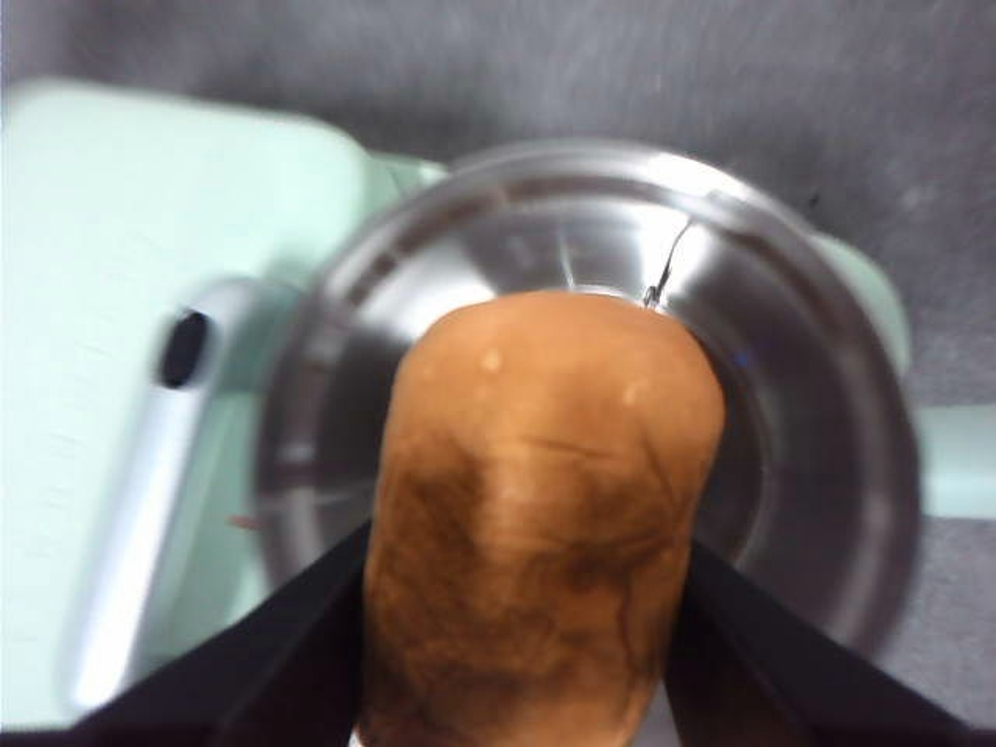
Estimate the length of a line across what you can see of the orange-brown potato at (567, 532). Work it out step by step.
True size ≈ 4.2 cm
Opposite edges: (376, 506), (689, 549)
Size in pixels = √((689 − 376)² + (549 − 506)²) = 316 px
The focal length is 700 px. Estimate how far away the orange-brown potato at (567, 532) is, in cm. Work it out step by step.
Depth = focal length × true size ÷ size in pixels = 700 × 4.2 ÷ 316 = 9.3 cm
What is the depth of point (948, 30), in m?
0.289
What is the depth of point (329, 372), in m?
0.176
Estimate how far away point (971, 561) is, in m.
0.269
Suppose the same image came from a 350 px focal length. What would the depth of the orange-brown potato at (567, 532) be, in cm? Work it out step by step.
Depth = focal length × true size ÷ size in pixels = 350 × 4.2 ÷ 316 = 4.7 cm
